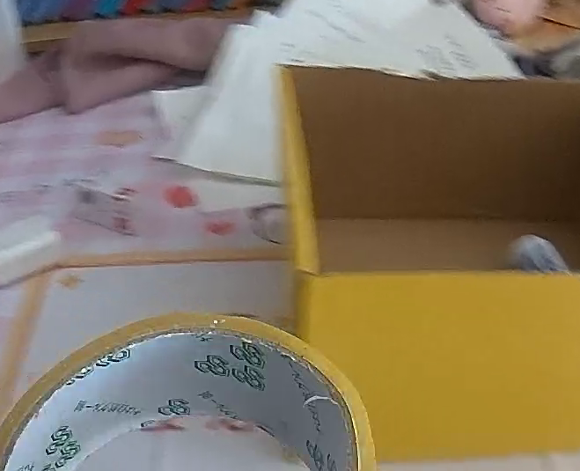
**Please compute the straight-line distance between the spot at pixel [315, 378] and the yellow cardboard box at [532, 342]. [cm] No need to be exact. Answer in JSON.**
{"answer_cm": 17}

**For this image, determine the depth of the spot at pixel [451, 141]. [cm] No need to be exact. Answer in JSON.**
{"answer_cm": 45}

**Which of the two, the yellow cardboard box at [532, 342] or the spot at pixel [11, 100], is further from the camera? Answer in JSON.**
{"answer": "spot at pixel [11, 100]"}

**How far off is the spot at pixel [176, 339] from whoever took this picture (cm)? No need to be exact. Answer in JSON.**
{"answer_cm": 14}

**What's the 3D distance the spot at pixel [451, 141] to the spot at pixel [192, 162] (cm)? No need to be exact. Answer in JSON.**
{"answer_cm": 21}

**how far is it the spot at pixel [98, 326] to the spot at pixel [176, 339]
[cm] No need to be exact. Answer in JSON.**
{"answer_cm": 26}

